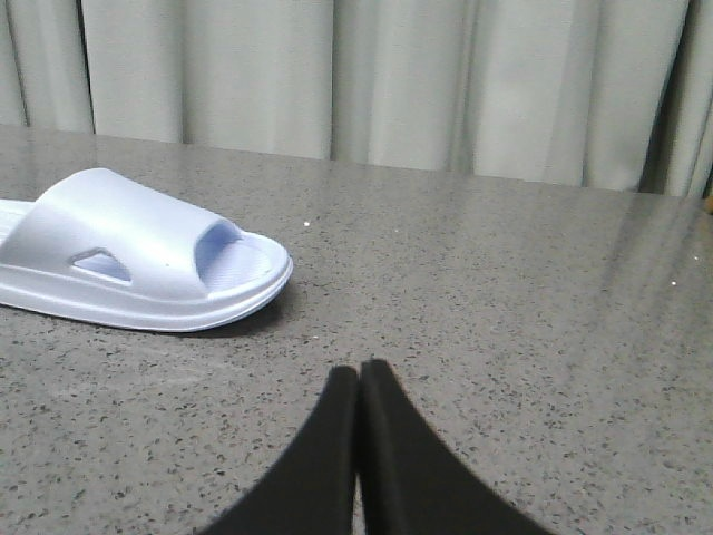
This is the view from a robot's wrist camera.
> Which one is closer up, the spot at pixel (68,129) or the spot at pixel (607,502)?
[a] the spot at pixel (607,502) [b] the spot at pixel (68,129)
[a] the spot at pixel (607,502)
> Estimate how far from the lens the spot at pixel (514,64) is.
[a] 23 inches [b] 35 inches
[a] 23 inches
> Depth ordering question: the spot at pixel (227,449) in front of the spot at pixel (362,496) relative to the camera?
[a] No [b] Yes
[a] No
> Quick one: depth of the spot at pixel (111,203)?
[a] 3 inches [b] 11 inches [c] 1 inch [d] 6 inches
[b] 11 inches
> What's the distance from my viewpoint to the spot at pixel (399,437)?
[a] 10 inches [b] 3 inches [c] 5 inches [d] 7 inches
[b] 3 inches
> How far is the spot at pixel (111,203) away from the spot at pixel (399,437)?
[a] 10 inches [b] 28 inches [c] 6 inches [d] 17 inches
[a] 10 inches
